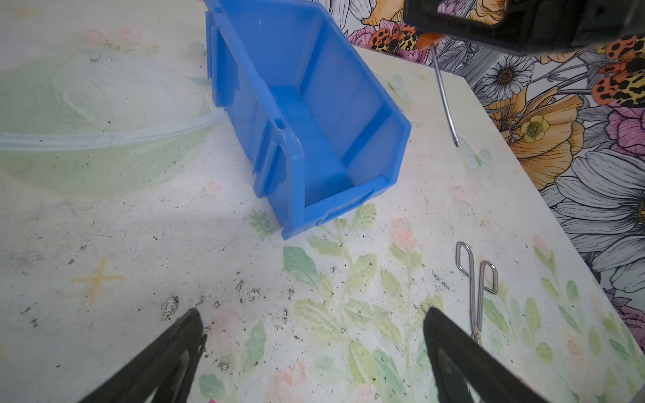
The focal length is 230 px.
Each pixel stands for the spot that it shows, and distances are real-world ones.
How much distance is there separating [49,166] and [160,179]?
3.44 inches

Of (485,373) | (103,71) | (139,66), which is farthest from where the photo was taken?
(139,66)

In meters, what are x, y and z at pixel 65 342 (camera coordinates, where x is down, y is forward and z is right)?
(0.100, 0.163, -0.180)

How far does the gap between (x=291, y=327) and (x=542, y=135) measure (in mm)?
751

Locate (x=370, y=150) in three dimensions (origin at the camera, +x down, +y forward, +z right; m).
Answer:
(-0.052, 0.287, 0.069)

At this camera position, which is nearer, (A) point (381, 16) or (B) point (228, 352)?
(B) point (228, 352)

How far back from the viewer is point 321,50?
309 millimetres

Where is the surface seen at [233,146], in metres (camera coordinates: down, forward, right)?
(-0.056, 0.285, -0.103)

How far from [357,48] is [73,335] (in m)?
0.609

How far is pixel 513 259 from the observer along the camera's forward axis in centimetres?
38.5

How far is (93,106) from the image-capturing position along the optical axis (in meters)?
0.244

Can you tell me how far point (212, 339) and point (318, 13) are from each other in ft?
1.191

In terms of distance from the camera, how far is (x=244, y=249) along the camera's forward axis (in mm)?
235

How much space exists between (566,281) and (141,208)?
2.192 ft

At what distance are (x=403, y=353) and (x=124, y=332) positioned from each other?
26.2 centimetres

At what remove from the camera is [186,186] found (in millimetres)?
242

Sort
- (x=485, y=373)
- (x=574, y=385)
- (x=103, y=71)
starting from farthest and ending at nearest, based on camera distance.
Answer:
(x=574, y=385), (x=103, y=71), (x=485, y=373)

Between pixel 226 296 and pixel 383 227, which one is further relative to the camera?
pixel 383 227

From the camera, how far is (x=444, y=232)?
1.160 ft

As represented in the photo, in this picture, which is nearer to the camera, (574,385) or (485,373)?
(485,373)

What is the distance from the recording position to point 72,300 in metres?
0.173

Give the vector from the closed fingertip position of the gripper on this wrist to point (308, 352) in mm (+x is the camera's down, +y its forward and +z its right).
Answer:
(90, 121, -6)

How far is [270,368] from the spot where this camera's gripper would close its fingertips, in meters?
0.145

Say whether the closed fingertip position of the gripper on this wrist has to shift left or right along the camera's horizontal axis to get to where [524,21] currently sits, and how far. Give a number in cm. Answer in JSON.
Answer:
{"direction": "right", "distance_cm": 10.7}

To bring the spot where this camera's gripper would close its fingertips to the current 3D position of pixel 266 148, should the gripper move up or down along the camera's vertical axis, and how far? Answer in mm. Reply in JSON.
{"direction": "up", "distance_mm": 89}

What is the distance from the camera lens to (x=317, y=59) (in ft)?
1.050

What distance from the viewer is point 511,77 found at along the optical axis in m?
0.634
